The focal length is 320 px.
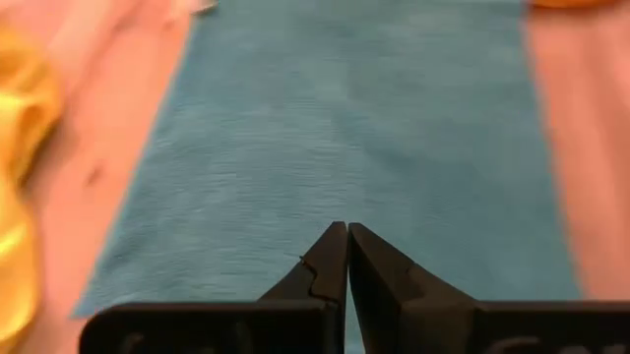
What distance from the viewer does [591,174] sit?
8.45 inches

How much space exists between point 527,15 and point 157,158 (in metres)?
0.330

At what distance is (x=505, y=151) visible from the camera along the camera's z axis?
0.728 ft

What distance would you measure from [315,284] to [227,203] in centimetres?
15.3

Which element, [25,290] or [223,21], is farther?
[223,21]

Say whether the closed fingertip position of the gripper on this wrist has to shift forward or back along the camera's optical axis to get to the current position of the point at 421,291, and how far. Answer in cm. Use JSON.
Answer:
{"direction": "back", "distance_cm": 4.8}

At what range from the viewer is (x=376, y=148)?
22.2 cm

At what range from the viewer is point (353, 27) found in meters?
0.272

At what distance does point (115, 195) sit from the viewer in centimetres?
20.7

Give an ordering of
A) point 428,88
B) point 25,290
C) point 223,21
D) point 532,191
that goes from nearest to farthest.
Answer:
point 25,290 < point 532,191 < point 428,88 < point 223,21

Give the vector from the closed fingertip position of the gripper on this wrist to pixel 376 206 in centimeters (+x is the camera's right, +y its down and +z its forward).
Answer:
(2.8, -0.2, 9.5)

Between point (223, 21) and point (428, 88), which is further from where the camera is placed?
point (223, 21)

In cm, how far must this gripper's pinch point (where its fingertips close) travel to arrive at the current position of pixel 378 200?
10.2

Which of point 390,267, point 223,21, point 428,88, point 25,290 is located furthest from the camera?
point 223,21

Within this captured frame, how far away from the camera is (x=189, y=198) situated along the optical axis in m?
0.207

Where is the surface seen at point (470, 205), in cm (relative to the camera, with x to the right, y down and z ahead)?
(9.9, 1.6, 20.5)

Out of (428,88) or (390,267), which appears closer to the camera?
(390,267)

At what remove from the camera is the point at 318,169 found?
0.216m

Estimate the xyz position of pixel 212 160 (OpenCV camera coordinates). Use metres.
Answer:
(-0.072, -0.013, 0.218)

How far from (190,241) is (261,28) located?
186mm

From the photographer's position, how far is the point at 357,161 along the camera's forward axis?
21.8 cm

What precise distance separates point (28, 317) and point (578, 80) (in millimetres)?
403

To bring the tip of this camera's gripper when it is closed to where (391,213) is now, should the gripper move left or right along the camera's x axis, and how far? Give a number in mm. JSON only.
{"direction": "right", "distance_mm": 37}

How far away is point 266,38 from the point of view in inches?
10.47

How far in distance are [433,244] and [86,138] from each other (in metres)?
0.248

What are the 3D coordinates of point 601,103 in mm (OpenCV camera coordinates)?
(216, -58, 239)
